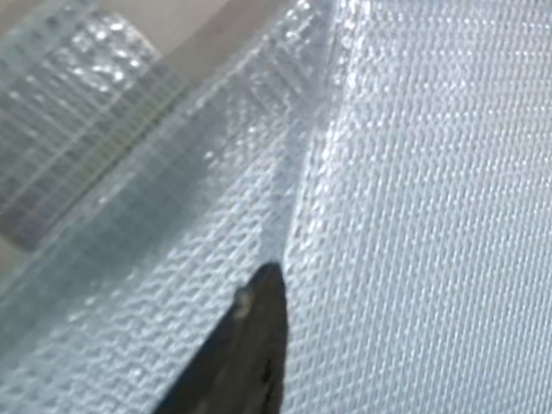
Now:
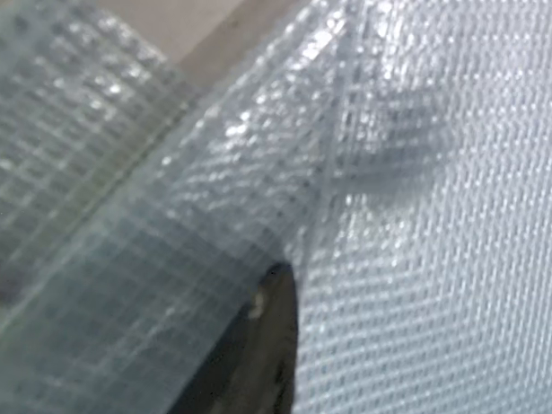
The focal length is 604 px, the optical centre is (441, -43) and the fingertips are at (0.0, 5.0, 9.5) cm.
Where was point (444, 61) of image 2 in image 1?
[399, 71]
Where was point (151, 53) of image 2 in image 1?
[150, 50]
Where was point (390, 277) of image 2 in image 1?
[350, 258]
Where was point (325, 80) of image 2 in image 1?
[295, 82]
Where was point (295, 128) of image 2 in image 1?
[269, 121]
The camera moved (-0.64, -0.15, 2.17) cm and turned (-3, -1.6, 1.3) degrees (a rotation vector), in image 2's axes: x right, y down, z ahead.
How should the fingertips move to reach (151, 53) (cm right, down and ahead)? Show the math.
Match in image 1: (150, 50)
Lens distortion: small
Without the rotation = (150, 50) rotated by (3, 1.6, -1.3) degrees = (174, 23)
Disparity in y = 23 - 53 = -30 px
Pixels from centre = 23 - (-43) = 66 px
Depth = (focal length × move down - pixels from centre × move ahead) / disparity = (604 × (-0.15) - 66 × 2.17) / (-30) = (-90.6 - 143.22) / (-30) = -233.82 / (-30) = 7.8 cm
Right of the camera = (x - centre x) × depth / focal length = (151 - 441) × 7.8 / 604 = -3.7 cm
Down from the camera = (y - centre y) × depth / focal length = (53 - (-43)) × 7.8 / 604 = 1.2 cm
Offset = (right, down, depth) - fingertips = (-3.7, 1.2, 7.8) - (0.0, 5.0, 9.5) = (-3.7, -3.8, -1.7) cm
Would closing now pinch that exact spot? no
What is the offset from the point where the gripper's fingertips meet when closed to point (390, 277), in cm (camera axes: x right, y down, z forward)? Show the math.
Match in image 1: (350, 258)
Lens distortion: small
Without the rotation = (350, 258) rotated by (3, 1.6, -1.3) degrees = (375, 220)
Disparity in y = 220 - 277 = -57 px
Pixels from centre = 220 - (-43) = 263 px
Depth = (focal length × move down - pixels from centre × move ahead) / disparity = (604 × (-0.15) - 263 × 2.17) / (-57) = (-90.6 - 570.71) / (-57) = -661.31 / (-57) = 11.6 cm
Right of the camera ≈ -1.0 cm
Down from the camera ≈ 5.8 cm
Offset = (right, down, depth) - fingertips = (-1.0, 5.8, 11.6) - (0.0, 5.0, 9.5) = (-1.0, 0.8, 2.1) cm
Would closing now pinch that exact spot? no
